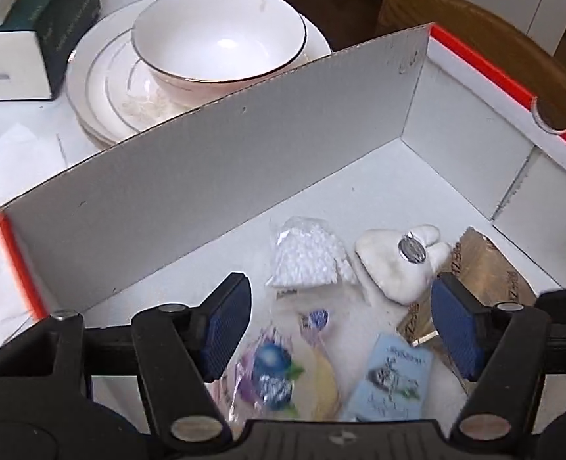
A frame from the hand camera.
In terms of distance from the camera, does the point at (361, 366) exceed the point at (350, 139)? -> no
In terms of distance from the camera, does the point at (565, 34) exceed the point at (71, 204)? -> yes
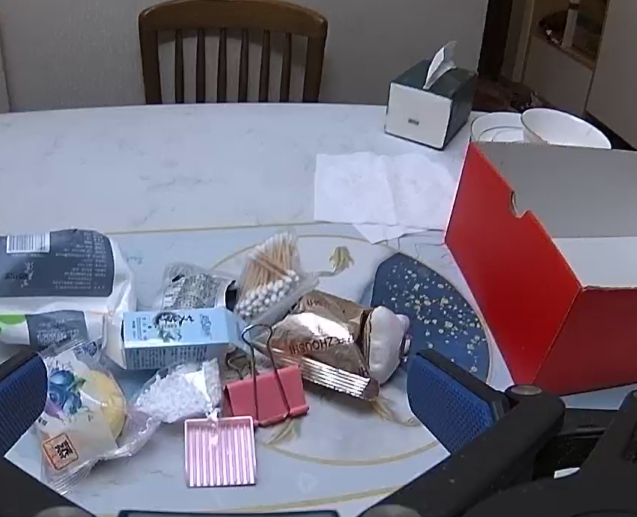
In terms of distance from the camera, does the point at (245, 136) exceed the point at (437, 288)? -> yes
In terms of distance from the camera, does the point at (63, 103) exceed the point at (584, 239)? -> yes
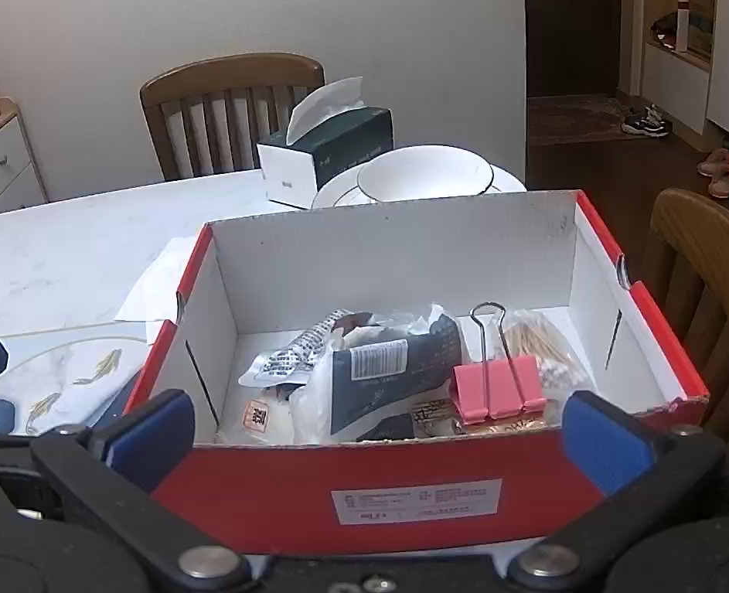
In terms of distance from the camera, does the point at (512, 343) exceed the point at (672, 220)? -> no
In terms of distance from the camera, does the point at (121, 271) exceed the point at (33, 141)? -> no
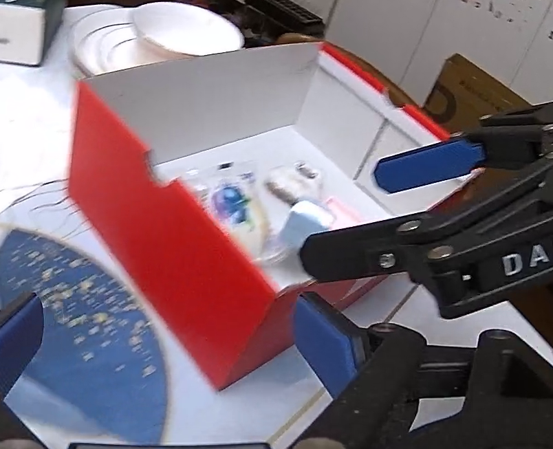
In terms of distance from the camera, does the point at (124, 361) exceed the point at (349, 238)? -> yes
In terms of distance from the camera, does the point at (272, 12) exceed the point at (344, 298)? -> yes
